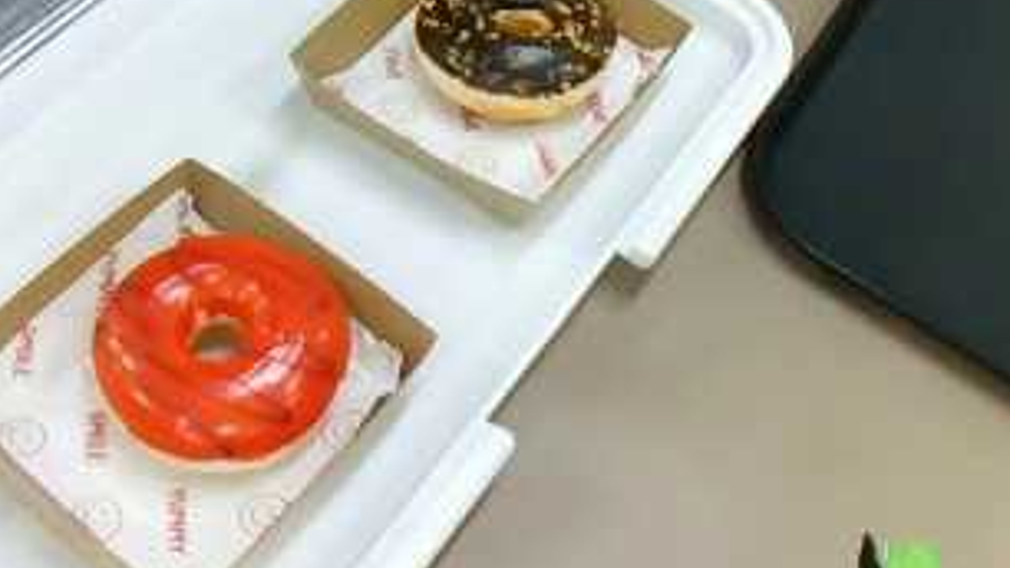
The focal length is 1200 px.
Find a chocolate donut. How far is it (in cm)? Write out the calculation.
Position in the image: (513, 31)
Endpoints: (417, 39), (615, 39)
Span in the image = 615 − 417 = 198 px
Real span ≈ 9.2 cm
Distance from the camera = focal length × real span ÷ span in the image = 1200 × 9.2 ÷ 198 = 55.8 cm
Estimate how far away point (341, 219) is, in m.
0.50
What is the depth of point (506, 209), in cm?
50.0
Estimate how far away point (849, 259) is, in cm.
53.1
